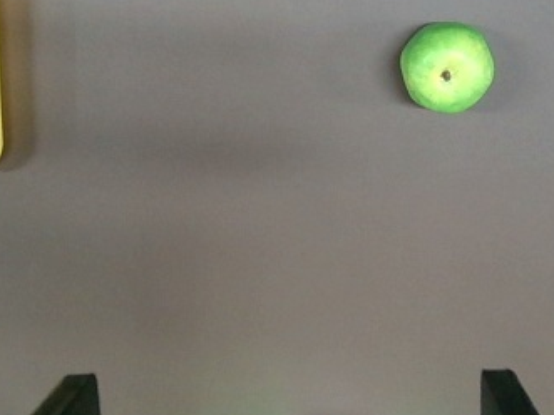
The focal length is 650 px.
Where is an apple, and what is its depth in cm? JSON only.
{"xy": [447, 62], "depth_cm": 53.2}
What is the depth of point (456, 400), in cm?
71.0
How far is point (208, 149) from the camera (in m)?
0.629
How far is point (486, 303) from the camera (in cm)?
67.2
